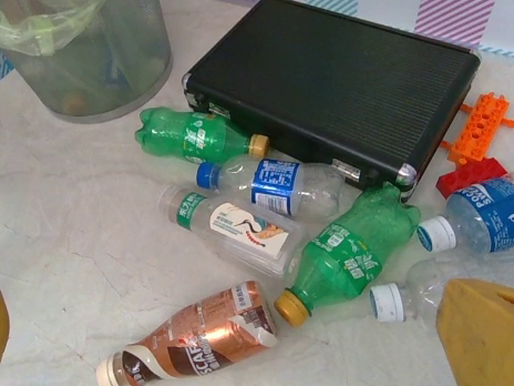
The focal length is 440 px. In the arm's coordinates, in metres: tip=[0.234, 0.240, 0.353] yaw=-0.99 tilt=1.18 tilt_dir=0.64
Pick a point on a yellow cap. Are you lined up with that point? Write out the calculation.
Yellow cap: pixel (293, 307)
Where the gripper would land if lowered straight down: below the image
Offset right in the image ≈ 0.020 m
Offset up in the image ≈ 0.104 m
Image right, in the arm's axes = (cos(yaw), sin(yaw)) = (cos(-0.99), sin(-0.99)) = (0.549, -0.836)
Image up, in the arm's axes = (-sin(yaw), cos(yaw)) = (0.836, 0.549)
Move = offset right × image right + offset up × image up = 0.020 × (0.549, -0.836) + 0.104 × (0.836, 0.549) = (0.098, 0.040) m
Target = tip + move = (0.234, 0.240) + (0.098, 0.040) = (0.332, 0.280) m
Distance to move = √(0.098² + 0.040²) = 0.106 m
Lined up (within 0.02 m)? 0.106 ≥ 0.02, so no
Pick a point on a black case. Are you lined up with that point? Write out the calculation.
Black case: pixel (341, 85)
Where the gripper would land if lowered straight down: below the image
Offset right in the image ≈ 0.104 m
Offset up in the image ≈ 0.339 m
Image right, in the arm's axes = (cos(yaw), sin(yaw)) = (cos(-0.99), sin(-0.99)) = (0.549, -0.836)
Image up, in the arm's axes = (-sin(yaw), cos(yaw)) = (0.836, 0.549)
Move = offset right × image right + offset up × image up = 0.104 × (0.549, -0.836) + 0.339 × (0.836, 0.549) = (0.340, 0.099) m
Target = tip + move = (0.234, 0.240) + (0.340, 0.099) = (0.574, 0.339) m
Distance to move = √(0.340² + 0.099²) = 0.354 m
Lined up (within 0.02 m)? 0.354 ≥ 0.02, so no
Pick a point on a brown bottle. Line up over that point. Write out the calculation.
Brown bottle: pixel (197, 335)
Where the gripper would land if lowered straight down: below the image
Offset right in the image ≈ -0.061 m
Offset up in the image ≈ 0.082 m
Image right, in the arm's axes = (cos(yaw), sin(yaw)) = (cos(-0.99), sin(-0.99)) = (0.549, -0.836)
Image up, in the arm's axes = (-sin(yaw), cos(yaw)) = (0.836, 0.549)
Move = offset right × image right + offset up × image up = -0.061 × (0.549, -0.836) + 0.082 × (0.836, 0.549) = (0.035, 0.096) m
Target = tip + move = (0.234, 0.240) + (0.035, 0.096) = (0.269, 0.336) m
Distance to move = √(0.035² + 0.096²) = 0.102 m
Lined up to begin with (within 0.02 m)? 0.102 ≥ 0.02, so no
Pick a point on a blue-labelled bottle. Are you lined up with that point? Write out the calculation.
Blue-labelled bottle: pixel (280, 185)
Where the gripper would land if lowered straight down: below the image
Offset right in the image ≈ 0.022 m
Offset up in the image ≈ 0.221 m
Image right, in the arm's axes = (cos(yaw), sin(yaw)) = (cos(-0.99), sin(-0.99)) = (0.549, -0.836)
Image up, in the arm's axes = (-sin(yaw), cos(yaw)) = (0.836, 0.549)
Move = offset right × image right + offset up × image up = 0.022 × (0.549, -0.836) + 0.221 × (0.836, 0.549) = (0.197, 0.103) m
Target = tip + move = (0.234, 0.240) + (0.197, 0.103) = (0.431, 0.343) m
Distance to move = √(0.197² + 0.103²) = 0.222 m
Lined up (within 0.02 m)? 0.222 ≥ 0.02, so no
